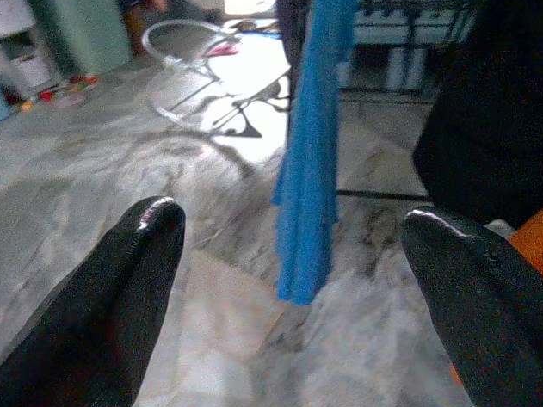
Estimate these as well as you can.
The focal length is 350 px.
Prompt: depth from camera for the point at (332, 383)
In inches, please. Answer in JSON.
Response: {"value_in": 29.6}

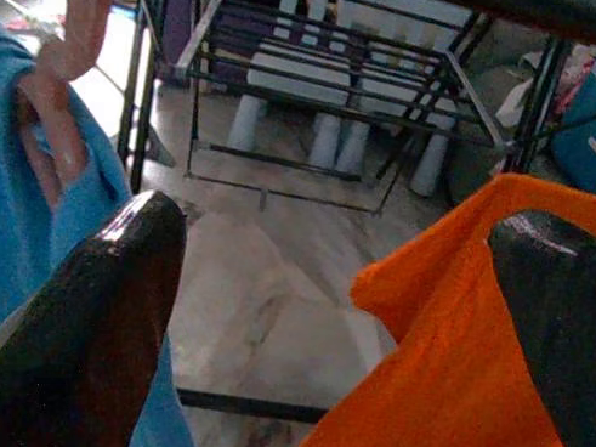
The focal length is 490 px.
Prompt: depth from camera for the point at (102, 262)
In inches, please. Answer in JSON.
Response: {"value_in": 2.8}

